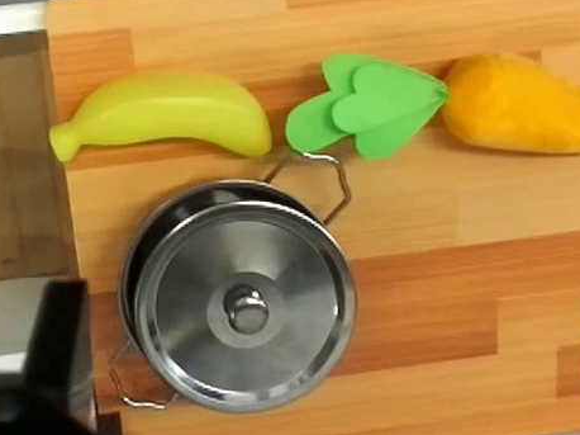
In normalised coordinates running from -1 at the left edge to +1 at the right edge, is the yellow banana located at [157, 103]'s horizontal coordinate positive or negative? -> negative
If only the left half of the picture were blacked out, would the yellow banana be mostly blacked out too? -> yes
